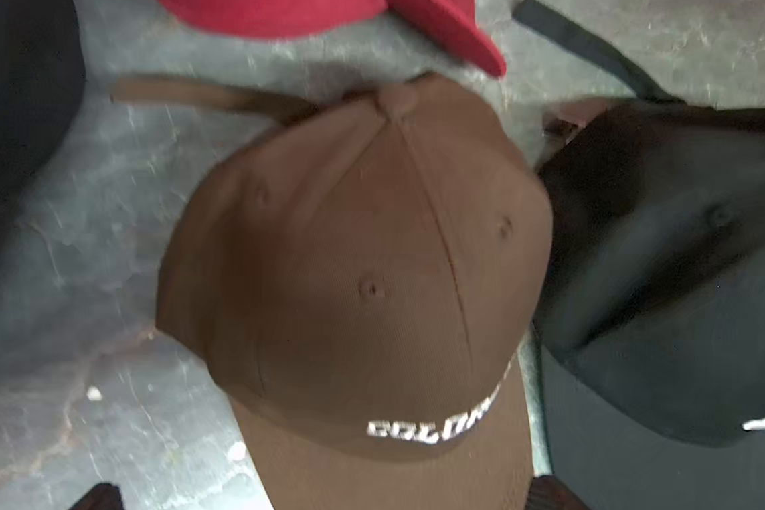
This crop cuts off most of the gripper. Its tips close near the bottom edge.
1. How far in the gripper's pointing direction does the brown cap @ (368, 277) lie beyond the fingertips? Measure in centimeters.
That'd be 7.2 cm.
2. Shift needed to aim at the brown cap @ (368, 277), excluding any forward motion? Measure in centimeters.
Shift 1.5 cm right and 0.9 cm up.
